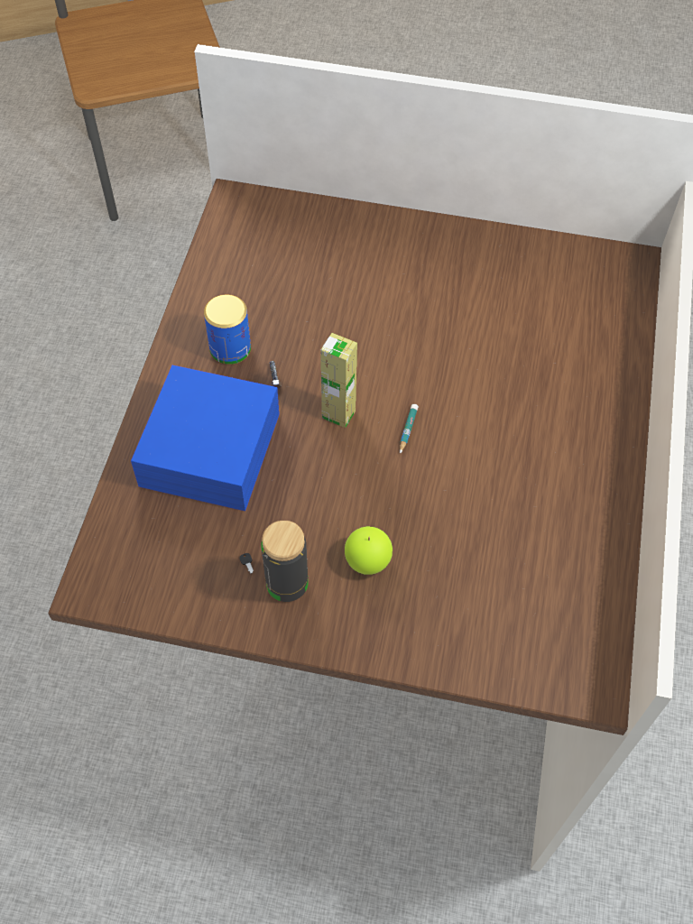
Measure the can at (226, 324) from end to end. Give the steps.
Actual size ≈ 12.4 cm
Opposite edges: (223, 295), (232, 364)
Size in pixels = √((232 − 223)² + (364 − 295)²) = 70 px
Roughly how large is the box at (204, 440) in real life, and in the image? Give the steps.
Actual size ≈ 21.3 cm
Opposite edges: (191, 498), (219, 375)
Size in pixels = √((219 − 191)² + (498 − 375)²) = 126 px
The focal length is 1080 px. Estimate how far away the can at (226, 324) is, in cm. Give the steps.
Distance from the camera = focal length × actual size / size in pixels = 1080 × 12.4 / 70 = 191.3 cm
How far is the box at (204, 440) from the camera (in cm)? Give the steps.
Distance from the camera = focal length × actual size / size in pixels = 1080 × 21.3 / 126 = 182.6 cm
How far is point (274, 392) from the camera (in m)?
1.789
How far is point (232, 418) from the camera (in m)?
1.761
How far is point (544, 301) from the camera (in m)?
2.004
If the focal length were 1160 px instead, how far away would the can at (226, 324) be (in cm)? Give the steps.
Distance from the camera = focal length × actual size / size in pixels = 1160 × 12.4 / 70 = 205.5 cm
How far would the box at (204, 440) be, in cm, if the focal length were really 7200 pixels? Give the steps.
Distance from the camera = focal length × actual size / size in pixels = 7200 × 21.3 / 126 = 1217.1 cm
